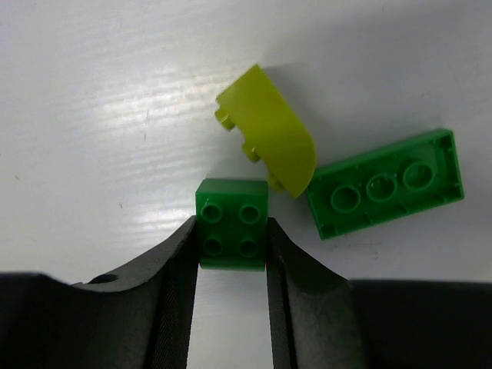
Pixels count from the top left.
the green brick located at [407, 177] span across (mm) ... 30
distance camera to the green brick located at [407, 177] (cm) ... 12
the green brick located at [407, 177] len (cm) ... 6
